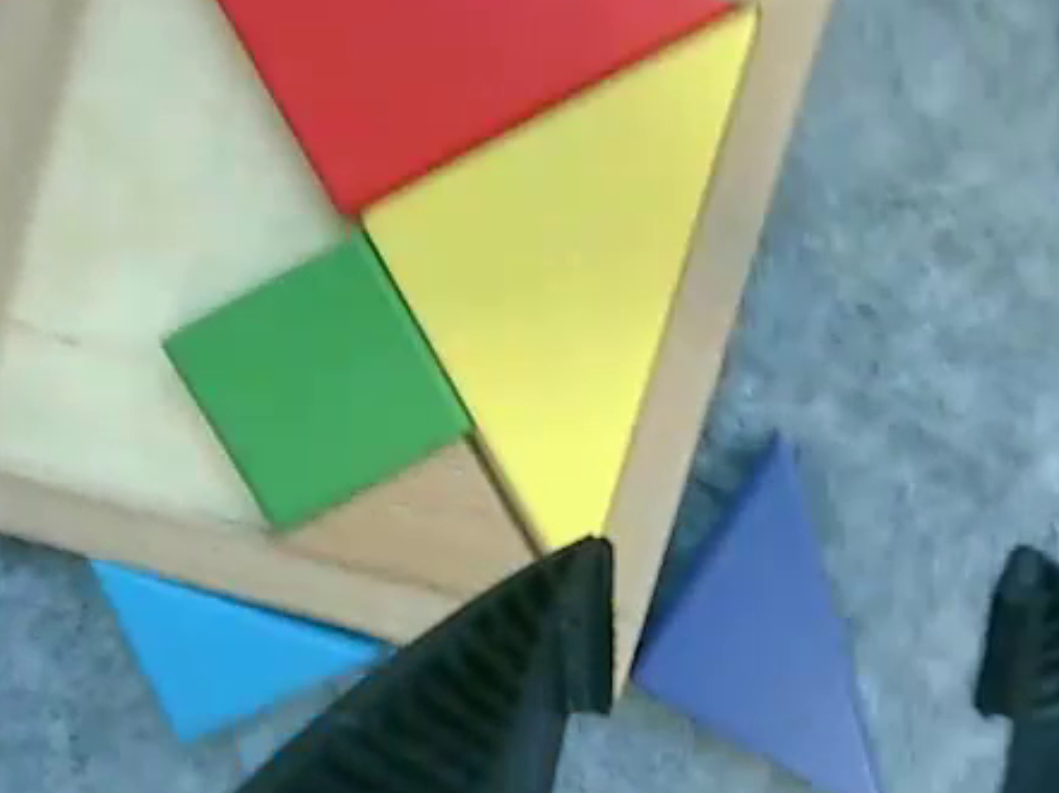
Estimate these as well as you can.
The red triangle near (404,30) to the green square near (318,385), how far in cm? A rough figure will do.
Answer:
I'd say 6 cm.
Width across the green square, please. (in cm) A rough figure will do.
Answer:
It's about 4 cm across.
